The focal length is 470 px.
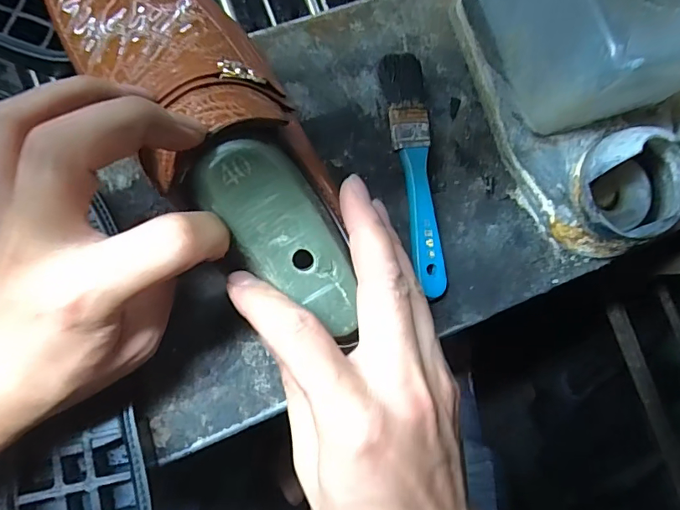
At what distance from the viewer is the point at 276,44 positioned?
31.1 centimetres

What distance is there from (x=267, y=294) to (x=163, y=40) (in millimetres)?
148

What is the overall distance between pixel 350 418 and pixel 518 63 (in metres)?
0.228

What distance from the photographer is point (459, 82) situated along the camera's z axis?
12.70 inches

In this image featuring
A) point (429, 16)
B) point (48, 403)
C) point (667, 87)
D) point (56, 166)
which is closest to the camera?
point (56, 166)

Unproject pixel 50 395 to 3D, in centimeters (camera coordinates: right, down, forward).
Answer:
(-12.1, 5.9, 20.2)

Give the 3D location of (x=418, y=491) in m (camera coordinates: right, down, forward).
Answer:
(0.033, 0.100, 0.195)

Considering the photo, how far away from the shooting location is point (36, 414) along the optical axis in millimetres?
209

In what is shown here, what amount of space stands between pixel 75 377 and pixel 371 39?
0.266 metres

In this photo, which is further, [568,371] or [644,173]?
[568,371]

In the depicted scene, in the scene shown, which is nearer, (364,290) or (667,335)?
(364,290)

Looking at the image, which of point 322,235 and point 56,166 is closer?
point 56,166

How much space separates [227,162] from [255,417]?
16.3 cm

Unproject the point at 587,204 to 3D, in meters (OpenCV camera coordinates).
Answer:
(0.150, -0.031, 0.275)

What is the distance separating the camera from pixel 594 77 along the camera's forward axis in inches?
8.77

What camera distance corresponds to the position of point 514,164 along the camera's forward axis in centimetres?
30.7

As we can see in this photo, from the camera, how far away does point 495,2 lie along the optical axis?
28.2cm

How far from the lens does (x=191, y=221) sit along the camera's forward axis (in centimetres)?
18.9

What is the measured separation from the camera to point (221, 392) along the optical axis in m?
0.286

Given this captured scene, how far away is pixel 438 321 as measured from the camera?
30.4cm

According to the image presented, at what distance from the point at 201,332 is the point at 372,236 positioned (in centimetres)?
13.3

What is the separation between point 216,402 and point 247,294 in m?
0.107

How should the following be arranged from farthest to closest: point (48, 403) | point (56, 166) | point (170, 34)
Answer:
point (170, 34) > point (48, 403) > point (56, 166)
